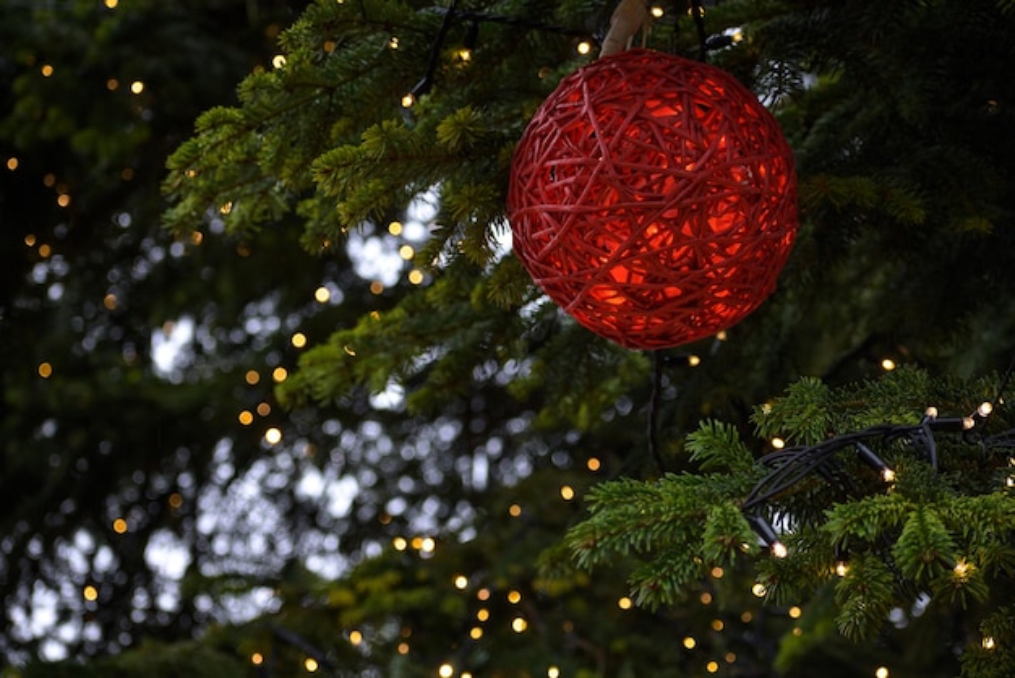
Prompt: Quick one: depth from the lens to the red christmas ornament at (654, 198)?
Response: ~1.47 m

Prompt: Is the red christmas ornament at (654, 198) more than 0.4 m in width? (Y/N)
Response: N

